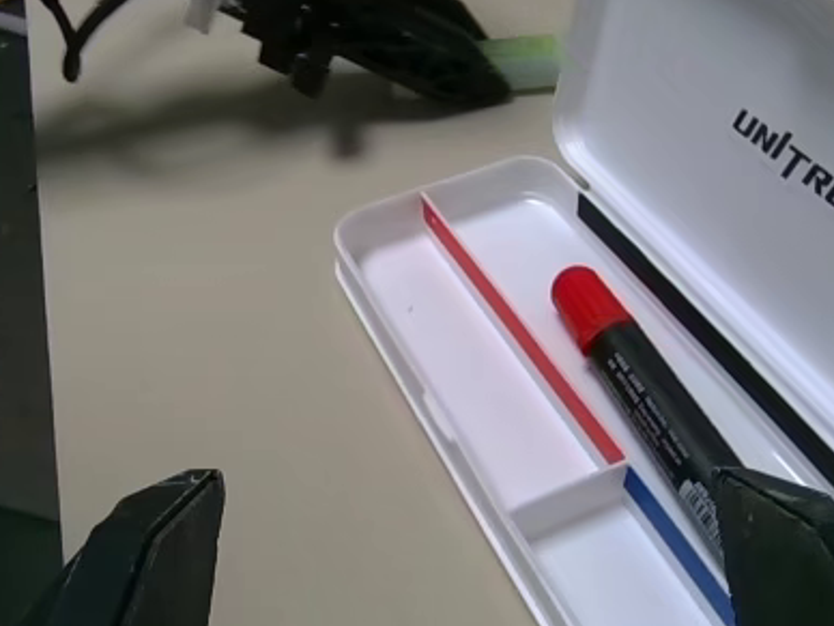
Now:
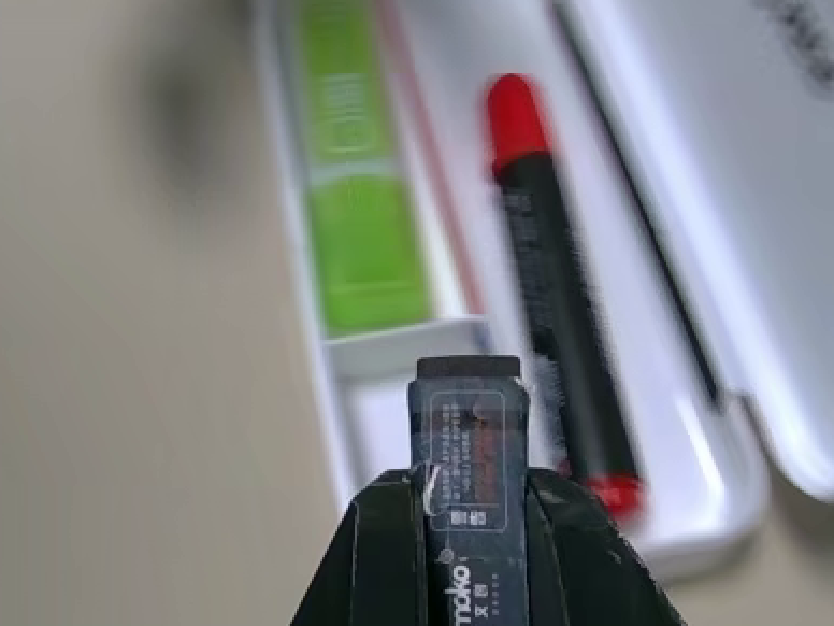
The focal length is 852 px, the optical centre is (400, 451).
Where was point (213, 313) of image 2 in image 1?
[381, 511]
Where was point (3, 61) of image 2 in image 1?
[128, 343]
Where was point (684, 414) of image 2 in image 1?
hidden
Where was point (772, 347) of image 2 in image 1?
out of view
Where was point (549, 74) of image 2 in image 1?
[594, 262]
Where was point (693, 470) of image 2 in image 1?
out of view
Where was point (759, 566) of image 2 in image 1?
out of view
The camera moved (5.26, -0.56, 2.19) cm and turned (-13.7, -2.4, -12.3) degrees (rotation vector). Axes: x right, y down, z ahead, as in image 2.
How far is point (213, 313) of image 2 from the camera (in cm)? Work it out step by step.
In image 1: (381, 511)
Lens distortion: small
Without the rotation = (381, 511) rotated by (13.7, 2.4, 12.3) degrees = (426, 306)
Parallax in x = 426 - 213 = 213 px
Pixels from centre = 426 - 400 = 26 px
Depth = (focal length × move right - pixels from centre × move ahead) / parallax = (852 × 5.26 - 26 × 2.19) / 213 = (4481.52 - 56.94) / 213 = 4424.58 / 213 = 20.8 cm
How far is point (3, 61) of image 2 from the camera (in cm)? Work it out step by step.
In image 1: (128, 343)
Lens distortion: small
Without the rotation = (128, 343) rotated by (13.7, 2.4, 12.3) degrees = (203, 73)
Parallax in x = 203 - 3 = 200 px
Pixels from centre = 203 - 400 = -197 px
Depth = (focal length × move right - pixels from centre × move ahead) / parallax = (852 × 5.26 - (-197) × 2.19) / 200 = (4481.52 - (-431.43)) / 200 = 4912.95 / 200 = 24.6 cm
